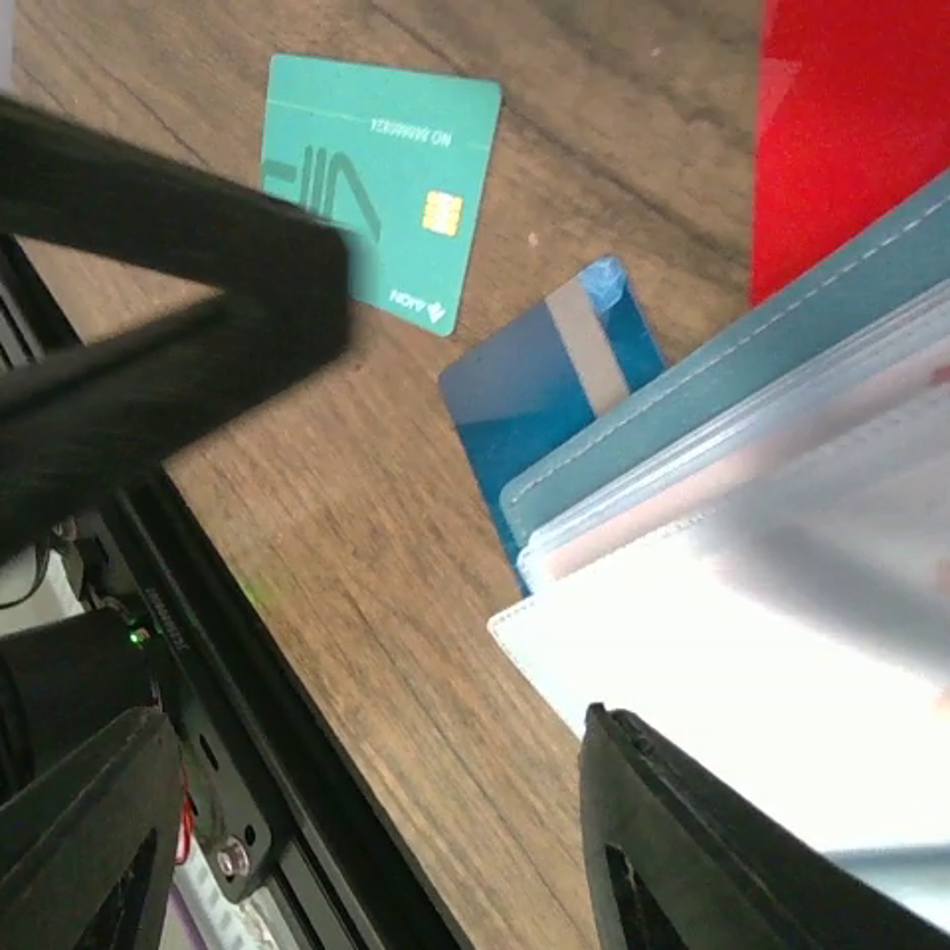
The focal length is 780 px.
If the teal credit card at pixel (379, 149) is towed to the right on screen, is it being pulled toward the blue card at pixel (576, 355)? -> yes
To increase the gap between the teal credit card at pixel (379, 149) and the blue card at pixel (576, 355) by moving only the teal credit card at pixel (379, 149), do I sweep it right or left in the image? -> left
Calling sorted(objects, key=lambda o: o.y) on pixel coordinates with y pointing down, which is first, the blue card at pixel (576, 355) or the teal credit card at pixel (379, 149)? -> the teal credit card
